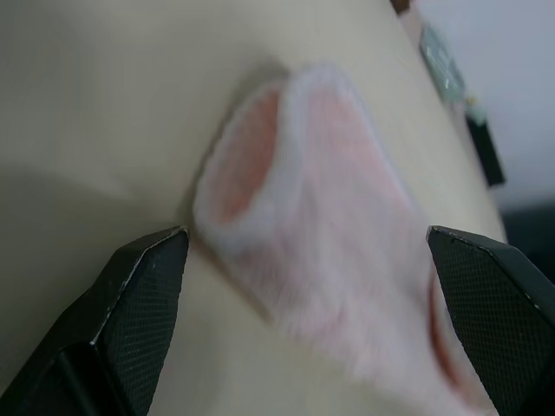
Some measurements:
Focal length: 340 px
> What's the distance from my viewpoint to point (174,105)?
About 0.105m.
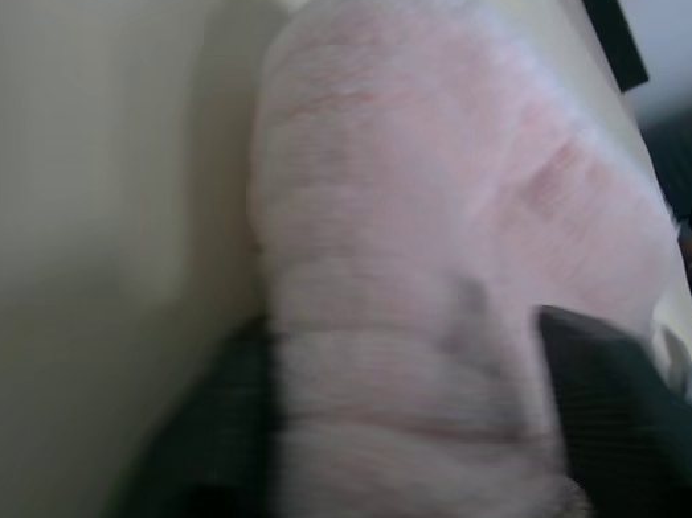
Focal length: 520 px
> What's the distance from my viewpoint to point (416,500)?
About 0.070m.
